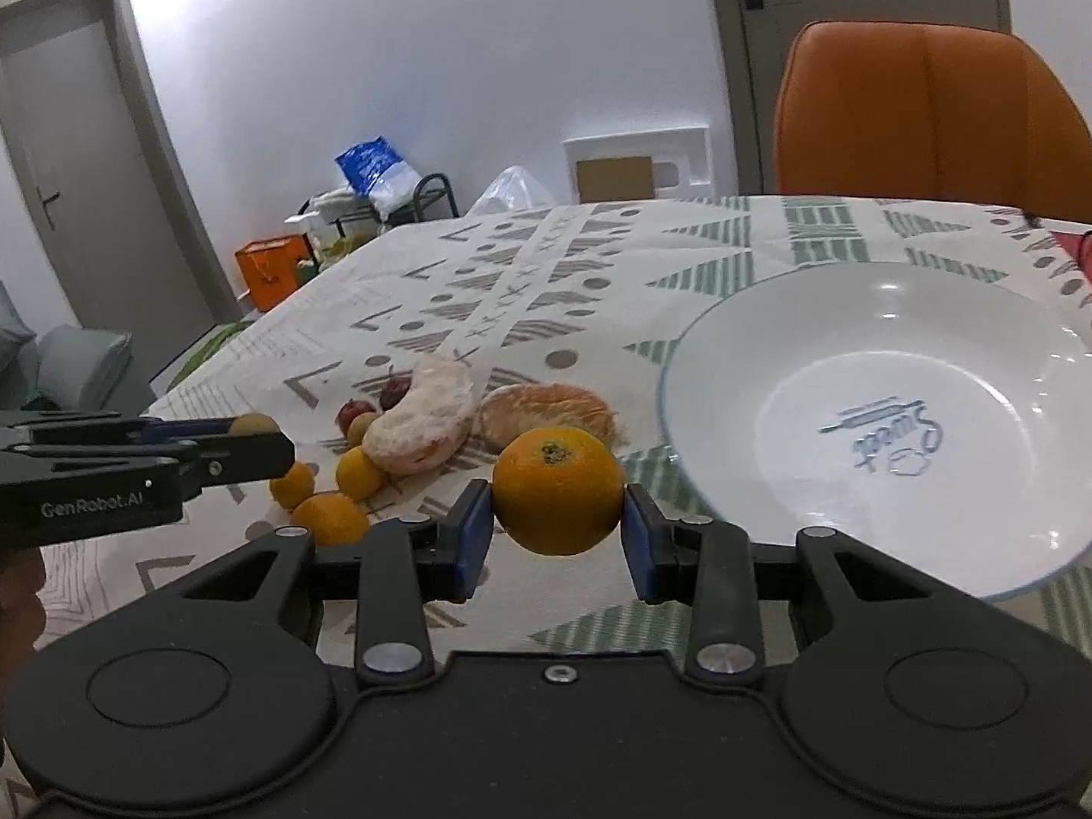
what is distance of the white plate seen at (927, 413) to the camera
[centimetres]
That's 22.1 cm.
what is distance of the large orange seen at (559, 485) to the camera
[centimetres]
That's 12.4 cm.
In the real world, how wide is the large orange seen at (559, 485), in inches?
1.2 in, roughly.
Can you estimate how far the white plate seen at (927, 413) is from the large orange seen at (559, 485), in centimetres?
Estimated: 19.4 cm.
